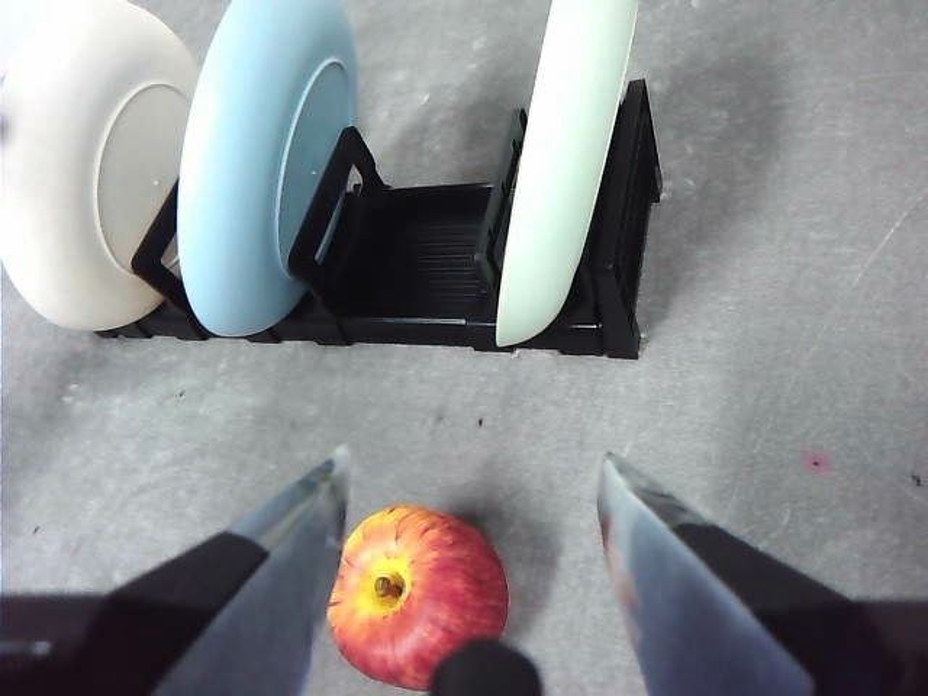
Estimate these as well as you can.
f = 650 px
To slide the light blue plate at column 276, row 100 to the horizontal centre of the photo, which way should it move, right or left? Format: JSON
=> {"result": "right"}
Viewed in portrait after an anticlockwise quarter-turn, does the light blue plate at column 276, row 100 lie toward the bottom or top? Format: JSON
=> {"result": "bottom"}
